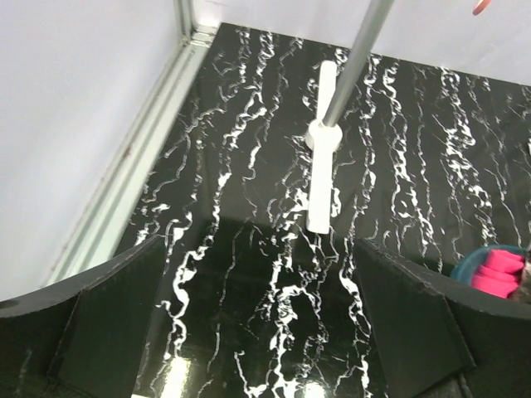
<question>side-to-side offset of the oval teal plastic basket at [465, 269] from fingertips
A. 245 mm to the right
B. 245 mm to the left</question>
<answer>A. 245 mm to the right</answer>
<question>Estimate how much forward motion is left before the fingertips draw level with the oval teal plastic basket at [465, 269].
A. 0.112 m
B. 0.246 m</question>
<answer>A. 0.112 m</answer>
